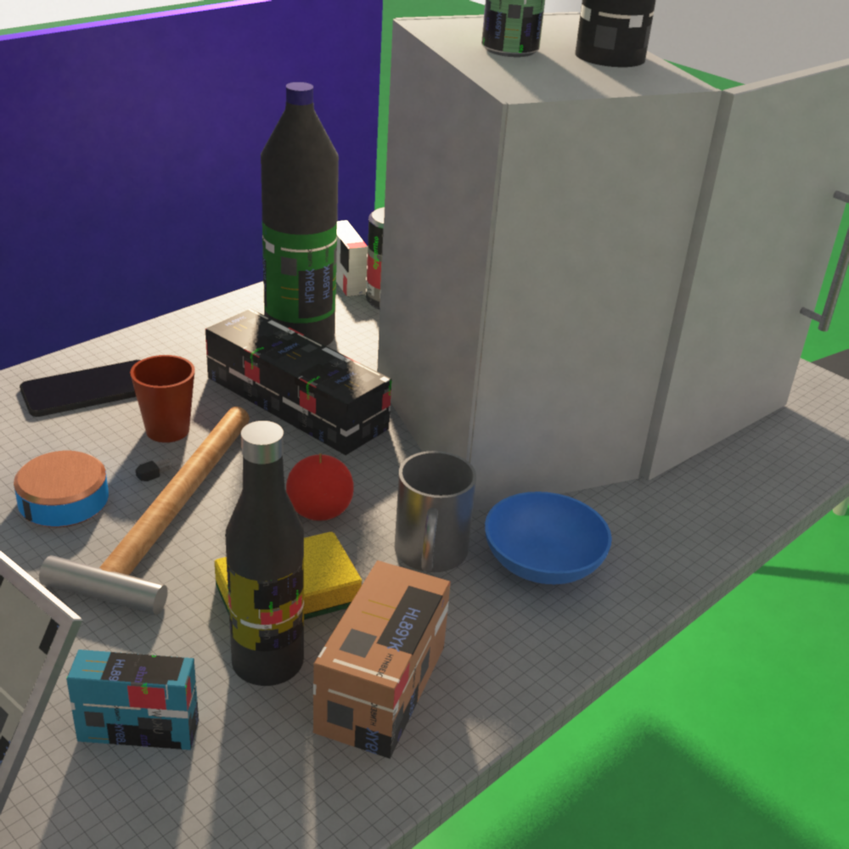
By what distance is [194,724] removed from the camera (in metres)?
0.84

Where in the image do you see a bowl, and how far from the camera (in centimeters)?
(547, 536), 106.7 centimeters

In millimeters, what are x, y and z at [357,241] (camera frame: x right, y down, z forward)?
(-88, -241, 1441)

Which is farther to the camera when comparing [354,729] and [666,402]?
[666,402]

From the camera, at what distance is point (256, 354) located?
3.922 ft

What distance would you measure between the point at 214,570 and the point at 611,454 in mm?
419

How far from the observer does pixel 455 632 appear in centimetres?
95.7

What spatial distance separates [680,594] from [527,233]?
36.3 cm

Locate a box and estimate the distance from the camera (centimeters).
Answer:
[380, 659], 82.0 centimeters

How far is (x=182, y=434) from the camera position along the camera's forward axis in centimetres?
116.7

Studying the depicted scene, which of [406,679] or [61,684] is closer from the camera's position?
[406,679]

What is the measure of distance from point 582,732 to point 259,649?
3.968 ft

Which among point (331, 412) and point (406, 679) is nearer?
point (406, 679)

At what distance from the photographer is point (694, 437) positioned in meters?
1.18

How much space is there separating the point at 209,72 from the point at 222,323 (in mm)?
511

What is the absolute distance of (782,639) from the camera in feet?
7.12

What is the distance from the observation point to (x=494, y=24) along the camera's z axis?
0.96 meters

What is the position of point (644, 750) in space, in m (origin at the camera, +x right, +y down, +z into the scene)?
(0.387, 0.572, 1.920)

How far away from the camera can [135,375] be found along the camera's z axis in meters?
1.14
